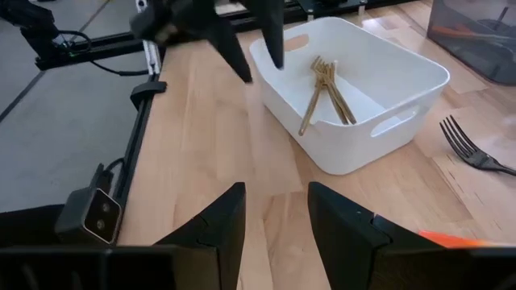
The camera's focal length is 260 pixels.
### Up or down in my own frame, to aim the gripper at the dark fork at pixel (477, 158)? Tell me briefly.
Go down.

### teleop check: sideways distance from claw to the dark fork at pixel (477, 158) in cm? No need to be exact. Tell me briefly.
It's 22 cm right.

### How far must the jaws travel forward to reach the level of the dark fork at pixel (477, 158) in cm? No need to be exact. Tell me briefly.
Approximately 15 cm.

